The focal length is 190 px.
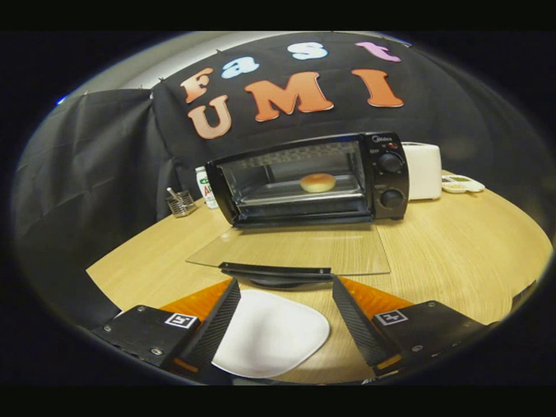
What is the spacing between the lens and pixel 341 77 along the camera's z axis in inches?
23.02

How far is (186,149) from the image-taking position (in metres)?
1.018

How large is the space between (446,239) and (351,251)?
16.8 centimetres

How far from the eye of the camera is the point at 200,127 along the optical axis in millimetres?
917

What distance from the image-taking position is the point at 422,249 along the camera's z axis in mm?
211

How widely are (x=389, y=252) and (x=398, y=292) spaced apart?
0.081 m

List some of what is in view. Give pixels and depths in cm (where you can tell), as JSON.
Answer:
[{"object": "white appliance", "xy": [421, 170], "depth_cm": 32.0}, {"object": "wire holder", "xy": [182, 204]}, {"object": "metal tray", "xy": [269, 196], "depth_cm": 39.2}, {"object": "empty white plate", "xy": [269, 336]}, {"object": "white bottle", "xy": [207, 187]}, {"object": "black toaster oven", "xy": [390, 179], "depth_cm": 25.3}]

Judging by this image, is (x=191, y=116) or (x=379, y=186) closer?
(x=379, y=186)

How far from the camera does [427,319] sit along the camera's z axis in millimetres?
55

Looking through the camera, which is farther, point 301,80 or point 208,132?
point 208,132

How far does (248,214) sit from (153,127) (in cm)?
111.4

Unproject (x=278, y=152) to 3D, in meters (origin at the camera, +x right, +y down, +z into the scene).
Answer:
(0.001, -0.106, 0.301)

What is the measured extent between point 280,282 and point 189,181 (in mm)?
1134

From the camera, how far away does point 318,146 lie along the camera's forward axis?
0.924 ft

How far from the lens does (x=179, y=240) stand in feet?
1.543

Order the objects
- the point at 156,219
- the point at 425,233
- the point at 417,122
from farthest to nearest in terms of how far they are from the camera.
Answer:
the point at 156,219 → the point at 417,122 → the point at 425,233

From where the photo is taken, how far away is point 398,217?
11.77 inches

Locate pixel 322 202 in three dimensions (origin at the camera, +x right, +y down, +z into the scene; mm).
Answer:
(81, -13, 337)
